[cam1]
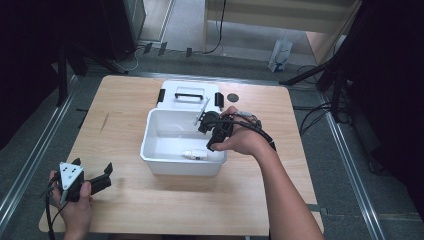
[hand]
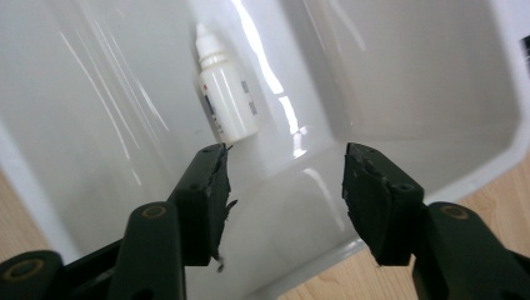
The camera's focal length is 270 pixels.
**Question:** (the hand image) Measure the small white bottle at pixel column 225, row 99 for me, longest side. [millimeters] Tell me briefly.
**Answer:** Along its longest axis, the small white bottle at pixel column 225, row 99 measures 87 mm.

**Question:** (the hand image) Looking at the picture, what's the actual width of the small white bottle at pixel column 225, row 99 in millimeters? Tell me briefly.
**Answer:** Width-wise, the small white bottle at pixel column 225, row 99 comes in at 32 mm.

